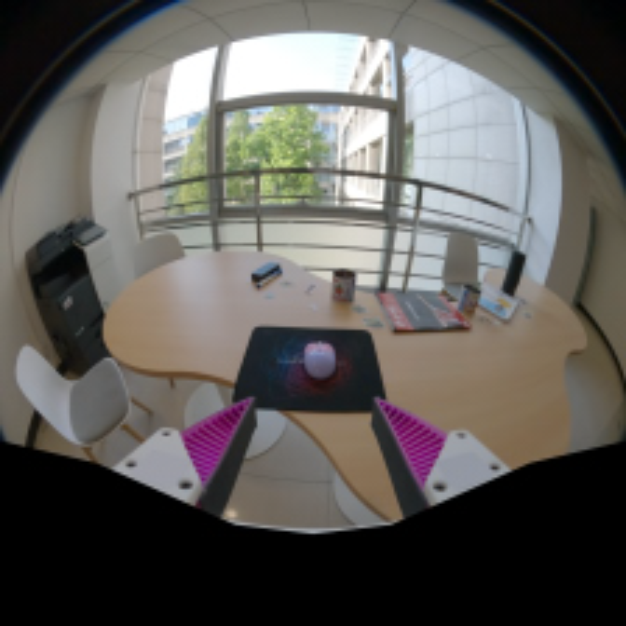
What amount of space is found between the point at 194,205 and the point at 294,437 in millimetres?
2011

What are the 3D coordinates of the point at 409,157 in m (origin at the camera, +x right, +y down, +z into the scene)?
(0.787, -1.265, 1.594)

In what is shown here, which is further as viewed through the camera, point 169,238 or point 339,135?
point 339,135

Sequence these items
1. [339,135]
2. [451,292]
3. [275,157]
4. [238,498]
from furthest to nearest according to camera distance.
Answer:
1. [275,157]
2. [339,135]
3. [451,292]
4. [238,498]

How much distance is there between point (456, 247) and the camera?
4.936 feet

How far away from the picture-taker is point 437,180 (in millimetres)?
1781

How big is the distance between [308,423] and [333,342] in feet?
0.74

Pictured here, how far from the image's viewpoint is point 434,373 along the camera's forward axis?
0.50 m

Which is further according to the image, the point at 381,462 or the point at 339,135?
the point at 339,135

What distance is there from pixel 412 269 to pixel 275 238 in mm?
1240

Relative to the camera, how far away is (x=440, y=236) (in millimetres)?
1840

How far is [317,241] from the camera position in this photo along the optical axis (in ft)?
6.58

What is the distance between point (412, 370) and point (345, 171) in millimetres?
1644

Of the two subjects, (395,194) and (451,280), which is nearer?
(451,280)

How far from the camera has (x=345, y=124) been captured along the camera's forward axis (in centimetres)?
149.2

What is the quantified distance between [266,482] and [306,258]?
1723 mm

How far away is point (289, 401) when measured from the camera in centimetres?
43.5

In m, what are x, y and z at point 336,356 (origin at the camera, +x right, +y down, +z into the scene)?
(0.052, 0.099, 0.542)

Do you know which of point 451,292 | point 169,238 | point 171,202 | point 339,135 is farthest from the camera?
point 171,202

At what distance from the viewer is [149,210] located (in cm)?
181.8

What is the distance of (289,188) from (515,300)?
5.690 ft

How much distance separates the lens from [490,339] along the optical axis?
59.5 cm

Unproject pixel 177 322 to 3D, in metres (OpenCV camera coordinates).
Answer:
(-0.391, 0.030, 0.627)
